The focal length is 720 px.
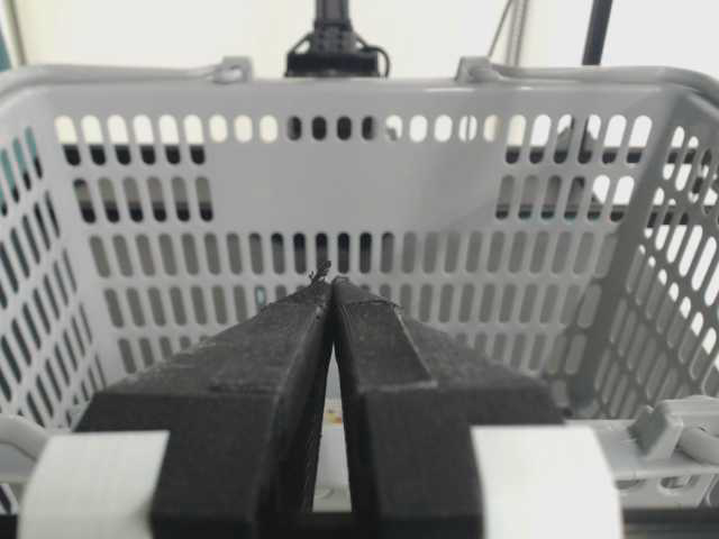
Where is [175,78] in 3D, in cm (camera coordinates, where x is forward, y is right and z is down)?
(41.5, -9.9, -10.9)

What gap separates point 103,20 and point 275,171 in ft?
2.863

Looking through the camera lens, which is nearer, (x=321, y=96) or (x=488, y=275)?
(x=321, y=96)

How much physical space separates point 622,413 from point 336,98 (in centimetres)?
30.0

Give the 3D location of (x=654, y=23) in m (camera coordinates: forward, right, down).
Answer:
(1.282, 0.556, -0.436)

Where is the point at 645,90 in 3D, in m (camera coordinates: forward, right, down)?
(0.428, 0.180, -0.105)

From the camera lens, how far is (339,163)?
18.56 inches

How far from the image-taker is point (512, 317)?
0.565 meters

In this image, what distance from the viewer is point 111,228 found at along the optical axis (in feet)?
1.626

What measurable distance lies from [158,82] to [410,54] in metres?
0.851

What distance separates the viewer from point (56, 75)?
412mm

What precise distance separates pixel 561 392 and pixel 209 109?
36.4 centimetres

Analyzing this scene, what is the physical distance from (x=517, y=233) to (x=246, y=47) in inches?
31.87

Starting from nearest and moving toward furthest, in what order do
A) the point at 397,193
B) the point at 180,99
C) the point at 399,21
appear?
the point at 180,99
the point at 397,193
the point at 399,21

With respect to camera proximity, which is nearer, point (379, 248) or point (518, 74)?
point (518, 74)

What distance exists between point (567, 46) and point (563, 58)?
2.2cm

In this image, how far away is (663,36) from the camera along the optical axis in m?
1.294

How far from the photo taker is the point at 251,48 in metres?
1.204

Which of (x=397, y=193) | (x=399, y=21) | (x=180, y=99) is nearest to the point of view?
(x=180, y=99)

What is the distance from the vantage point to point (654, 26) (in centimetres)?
128.5

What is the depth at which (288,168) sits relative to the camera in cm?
47.2

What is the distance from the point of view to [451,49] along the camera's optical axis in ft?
3.924
